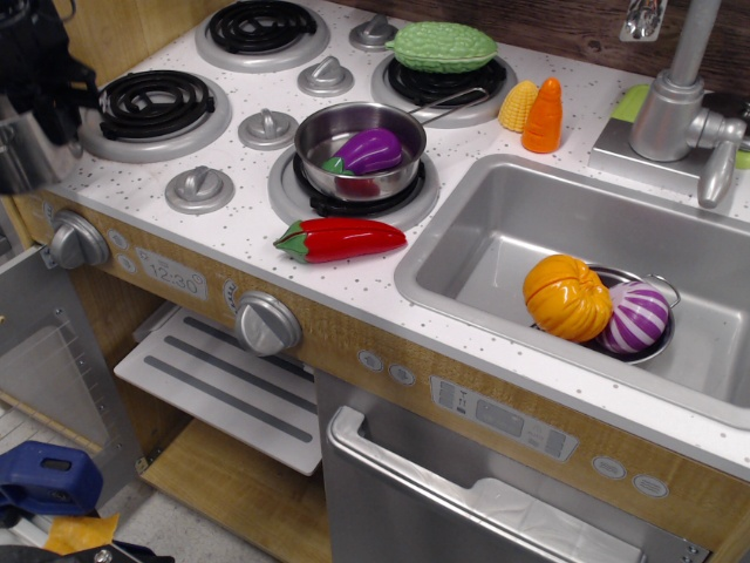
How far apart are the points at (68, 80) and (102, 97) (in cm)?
2.5
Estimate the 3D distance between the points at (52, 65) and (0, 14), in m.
0.047
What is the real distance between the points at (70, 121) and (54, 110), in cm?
3.0
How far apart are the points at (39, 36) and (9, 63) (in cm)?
2.7
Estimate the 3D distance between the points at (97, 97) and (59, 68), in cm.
3.0
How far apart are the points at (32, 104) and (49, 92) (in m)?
0.029
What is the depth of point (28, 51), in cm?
46.8
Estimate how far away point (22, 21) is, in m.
0.457
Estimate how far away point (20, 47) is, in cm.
46.1
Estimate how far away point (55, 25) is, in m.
0.487
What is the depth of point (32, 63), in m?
0.473
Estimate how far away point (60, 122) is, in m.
0.508
